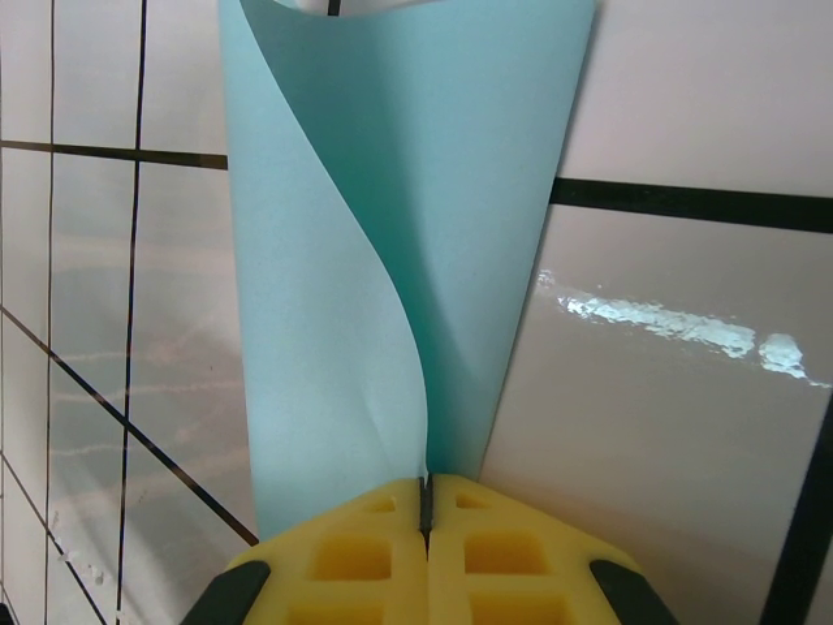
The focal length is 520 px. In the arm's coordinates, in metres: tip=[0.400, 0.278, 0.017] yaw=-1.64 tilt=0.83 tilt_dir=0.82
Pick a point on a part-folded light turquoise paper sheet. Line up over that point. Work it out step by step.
Part-folded light turquoise paper sheet: at (397, 136)
Going straight down, the gripper lands at: (442, 501)
Gap right in the image ≈ -0.002 m
Gap up in the image ≈ 0.067 m
Image right, in the arm's axes = (cos(yaw), sin(yaw)) = (cos(-1.64), sin(-1.64)) = (-0.069, -0.998)
Image up, in the arm's axes = (-sin(yaw), cos(yaw)) = (0.998, -0.069)
Move = gap right · image right + gap up · image up = -0.002 · (-0.069, -0.998) + 0.067 · (0.998, -0.069) = (0.067, -0.003) m
New position = tip + move = (0.400, 0.278) + (0.067, -0.003) = (0.467, 0.275) m
Length of the move = √(0.067² + (-0.003)²) = 0.067 m
Lined up before the move (within 0.02 m)? 0.067 ≥ 0.02, so no
